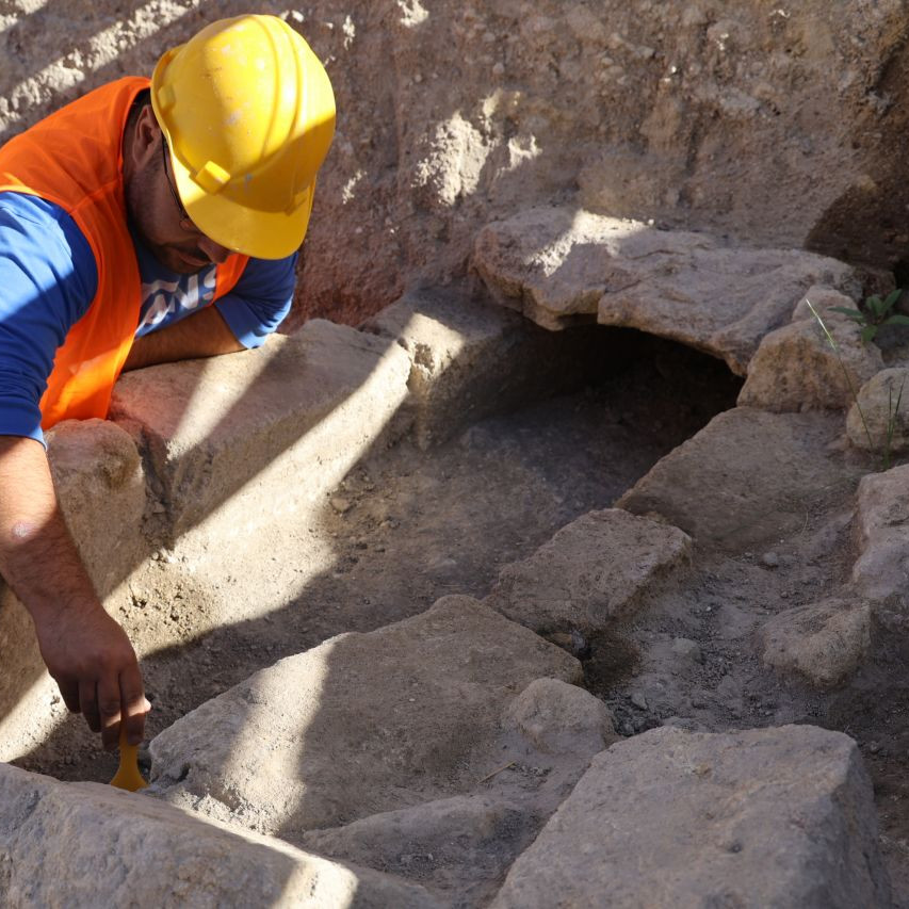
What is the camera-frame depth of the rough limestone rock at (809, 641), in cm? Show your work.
Edges: (760, 641), (871, 641)
Real size parallel to the image plane ≈ 19.7 cm
Size in pixels = 871 − 760 = 111 px
Focal length ≈ 1160 px
Distance = focal length × real size ÷ size in pixels = 1160 × 19.7 ÷ 111 = 205.9 cm
